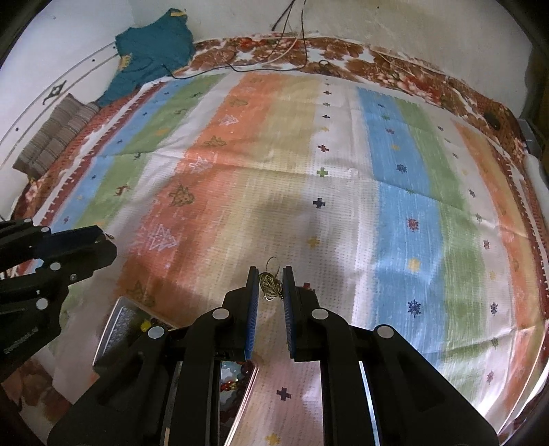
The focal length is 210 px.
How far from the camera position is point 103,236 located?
112 millimetres

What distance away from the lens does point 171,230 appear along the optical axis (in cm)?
25.4

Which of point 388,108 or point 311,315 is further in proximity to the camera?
point 388,108

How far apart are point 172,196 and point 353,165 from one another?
277 millimetres

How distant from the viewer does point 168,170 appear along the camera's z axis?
307mm

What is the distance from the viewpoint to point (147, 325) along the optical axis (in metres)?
0.18

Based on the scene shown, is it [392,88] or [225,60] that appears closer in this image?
[392,88]

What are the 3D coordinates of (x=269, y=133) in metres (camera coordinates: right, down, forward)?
(-0.008, -0.158, 0.346)

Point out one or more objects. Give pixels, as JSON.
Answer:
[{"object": "folded striped cloth", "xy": [55, 137]}, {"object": "wire hook", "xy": [270, 288]}]

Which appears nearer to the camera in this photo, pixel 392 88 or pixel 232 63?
pixel 392 88

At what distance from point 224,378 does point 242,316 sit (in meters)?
0.15

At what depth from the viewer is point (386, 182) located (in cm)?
28.6

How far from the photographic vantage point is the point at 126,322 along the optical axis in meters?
0.15

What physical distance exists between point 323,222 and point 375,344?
0.663 feet

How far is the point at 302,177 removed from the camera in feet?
0.95

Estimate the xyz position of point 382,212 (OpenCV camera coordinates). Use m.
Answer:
(0.145, -0.015, 0.257)

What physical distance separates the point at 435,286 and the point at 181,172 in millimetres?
404

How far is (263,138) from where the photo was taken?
0.34 metres
